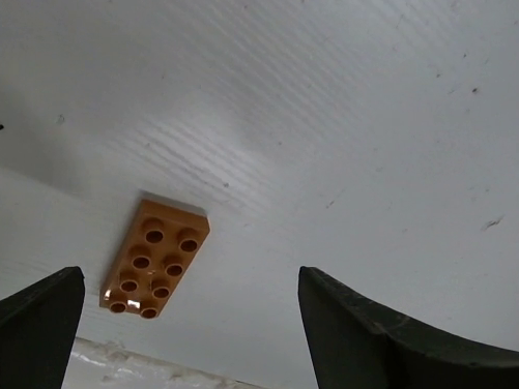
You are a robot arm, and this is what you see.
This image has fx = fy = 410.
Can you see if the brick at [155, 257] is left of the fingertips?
Yes.
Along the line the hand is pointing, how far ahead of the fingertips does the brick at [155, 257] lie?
2.5 centimetres.
